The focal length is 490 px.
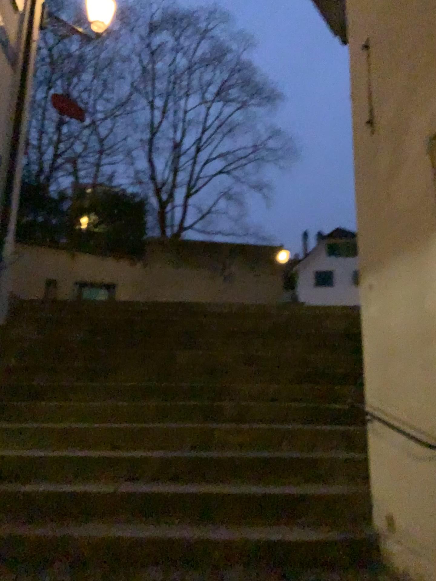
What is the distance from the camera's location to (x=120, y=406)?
4309 mm

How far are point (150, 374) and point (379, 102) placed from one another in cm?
325

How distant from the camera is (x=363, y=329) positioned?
3.01 meters

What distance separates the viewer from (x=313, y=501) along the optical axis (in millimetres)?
3266

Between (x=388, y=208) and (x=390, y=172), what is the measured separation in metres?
0.21

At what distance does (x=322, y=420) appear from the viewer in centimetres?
421

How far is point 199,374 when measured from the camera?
498 cm

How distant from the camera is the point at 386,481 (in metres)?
2.71

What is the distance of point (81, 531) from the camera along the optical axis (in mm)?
2881

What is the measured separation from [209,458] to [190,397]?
88 centimetres

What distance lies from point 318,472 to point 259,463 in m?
0.43

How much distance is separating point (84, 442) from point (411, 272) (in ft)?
8.84

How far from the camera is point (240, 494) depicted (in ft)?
10.9

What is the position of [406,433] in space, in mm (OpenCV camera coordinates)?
(981, 773, 2533)

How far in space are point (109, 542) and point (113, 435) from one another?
1.14m

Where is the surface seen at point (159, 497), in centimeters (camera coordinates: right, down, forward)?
(-38, 141, 323)

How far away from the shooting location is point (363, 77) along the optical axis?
3.33 m

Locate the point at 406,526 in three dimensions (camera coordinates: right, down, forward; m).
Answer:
(0.96, 1.24, 2.49)
